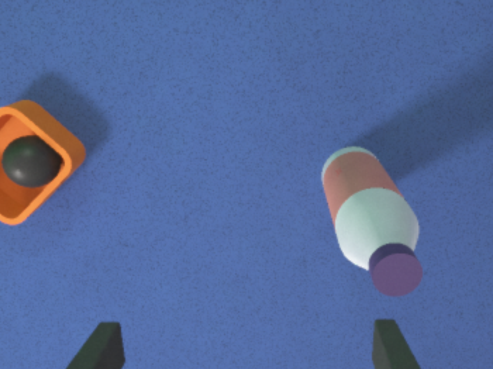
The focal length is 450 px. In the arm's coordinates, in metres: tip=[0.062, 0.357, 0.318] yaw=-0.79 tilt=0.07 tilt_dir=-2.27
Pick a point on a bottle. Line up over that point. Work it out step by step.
Bottle: pixel (372, 220)
Going straight down, the gripper lands at: (265, 123)
Error right in the image ≈ 0.072 m
Error up in the image ≈ -0.031 m
Image right, in the arm's axes = (cos(yaw), sin(yaw)) = (cos(-0.79), sin(-0.79)) = (0.704, -0.710)
Image up, in the arm's axes = (-sin(yaw), cos(yaw)) = (0.710, 0.704)
Move = error right · image right + error up · image up = 0.072 · (0.704, -0.710) + (-0.031) · (0.710, 0.704) = (0.029, -0.073) m
Target = tip + move = (0.062, 0.357) + (0.029, -0.073) = (0.091, 0.284) m
Length of the move = √(0.029² + (-0.073)²) = 0.079 m
Lined up before the move (within 0.02 m)? 0.079 ≥ 0.02, so no
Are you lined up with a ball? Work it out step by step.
Ball: pixel (31, 161)
Going straight down, the gripper lands at: (265, 123)
Error right in the image ≈ -0.193 m
Error up in the image ≈ -0.020 m
Image right, in the arm's axes = (cos(yaw), sin(yaw)) = (cos(-0.79), sin(-0.79)) = (0.704, -0.710)
Image up, in the arm's axes = (-sin(yaw), cos(yaw)) = (0.710, 0.704)
Move = error right · image right + error up · image up = -0.193 · (0.704, -0.710) + (-0.020) · (0.710, 0.704) = (-0.150, 0.123) m
Target = tip + move = (0.062, 0.357) + (-0.150, 0.123) = (-0.088, 0.480) m
Length of the move = √((-0.150)² + 0.123²) = 0.194 m
Lined up (within 0.02 m)? 0.194 ≥ 0.02, so no
